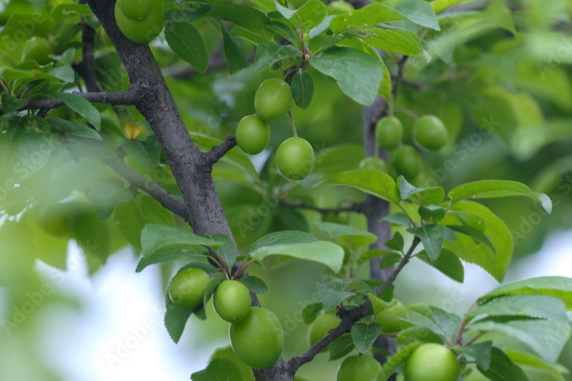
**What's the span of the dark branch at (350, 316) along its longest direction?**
3.8 in.

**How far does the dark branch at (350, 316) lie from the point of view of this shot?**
21.3 in.

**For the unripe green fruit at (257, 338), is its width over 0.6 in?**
Yes.

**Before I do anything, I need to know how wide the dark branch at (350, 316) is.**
0.3 in.

